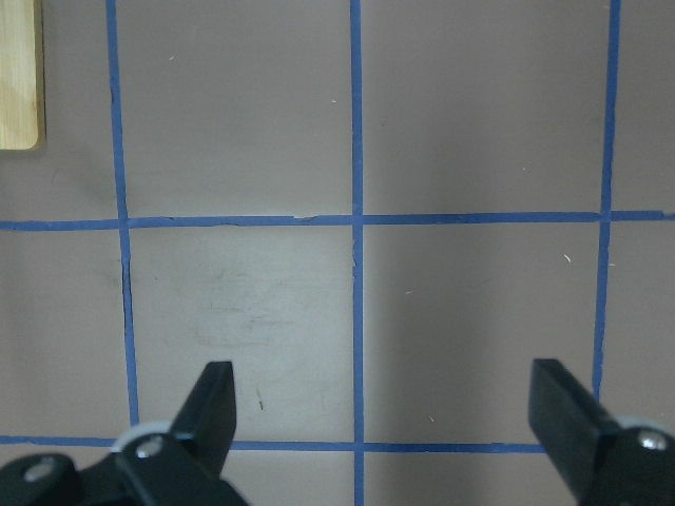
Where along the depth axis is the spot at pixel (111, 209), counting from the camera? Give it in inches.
19.8
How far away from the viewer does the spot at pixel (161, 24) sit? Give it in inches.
18.9
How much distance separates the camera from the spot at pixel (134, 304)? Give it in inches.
20.2
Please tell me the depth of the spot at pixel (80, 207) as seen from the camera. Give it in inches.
19.9
